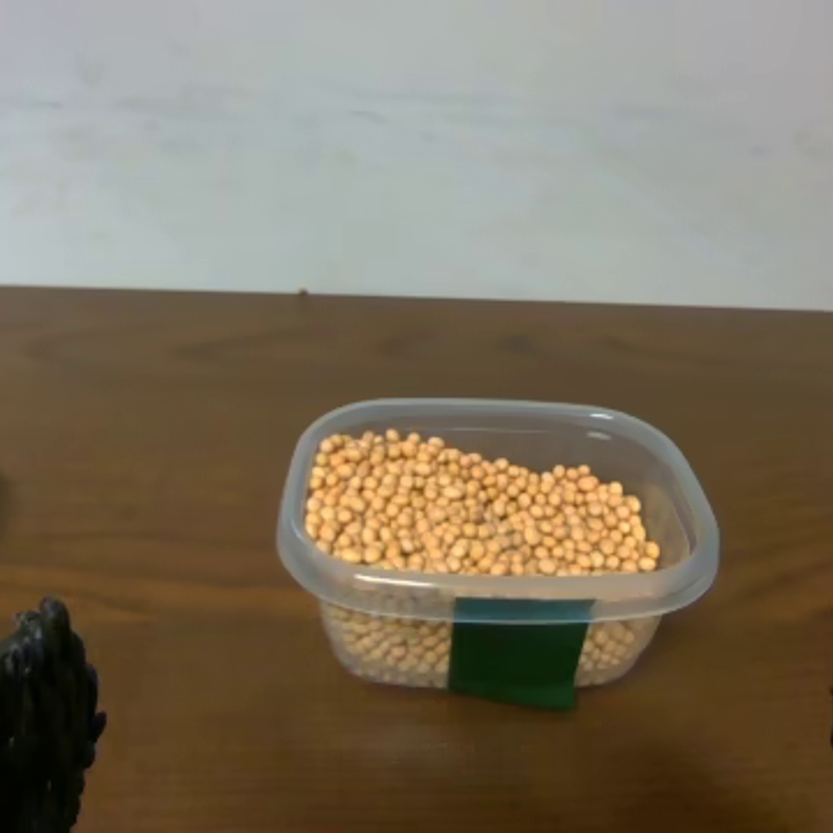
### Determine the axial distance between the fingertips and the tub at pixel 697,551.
The along-axis distance from the fingertips to the tub at pixel 697,551 works out to 14.3 cm.

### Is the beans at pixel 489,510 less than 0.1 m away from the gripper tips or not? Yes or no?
No.

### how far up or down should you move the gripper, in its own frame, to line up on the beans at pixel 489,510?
The gripper's vertical error to the beans at pixel 489,510, expressed in its own frame, is 9.1 cm down.

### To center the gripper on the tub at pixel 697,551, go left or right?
Horizontally, the tub at pixel 697,551 is offset from the gripper to the right.

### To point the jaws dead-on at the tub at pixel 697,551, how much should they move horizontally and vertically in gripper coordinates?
To center the tub at pixel 697,551 on the tool axis, the gripper moves 8.5 cm right and 7.9 cm down.

